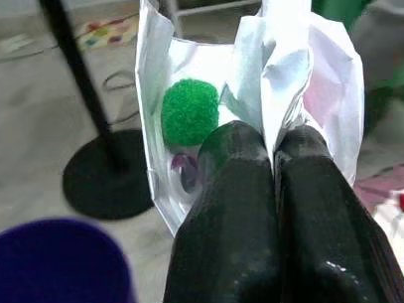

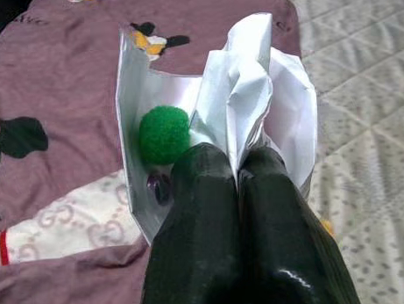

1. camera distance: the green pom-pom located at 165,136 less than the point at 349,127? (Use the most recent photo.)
Yes
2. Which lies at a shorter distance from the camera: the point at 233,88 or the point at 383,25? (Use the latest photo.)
The point at 233,88
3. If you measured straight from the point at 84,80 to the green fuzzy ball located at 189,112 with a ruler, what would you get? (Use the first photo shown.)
Around 80.7cm
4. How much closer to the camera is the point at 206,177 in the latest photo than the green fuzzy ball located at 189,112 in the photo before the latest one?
3.8cm
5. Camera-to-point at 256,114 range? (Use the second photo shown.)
Around 8.7cm
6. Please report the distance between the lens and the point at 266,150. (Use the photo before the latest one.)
Around 8.2cm
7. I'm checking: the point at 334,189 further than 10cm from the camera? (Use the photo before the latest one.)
No
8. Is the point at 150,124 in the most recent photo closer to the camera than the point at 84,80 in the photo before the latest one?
Yes
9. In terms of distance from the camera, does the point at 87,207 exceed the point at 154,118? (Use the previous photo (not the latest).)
Yes
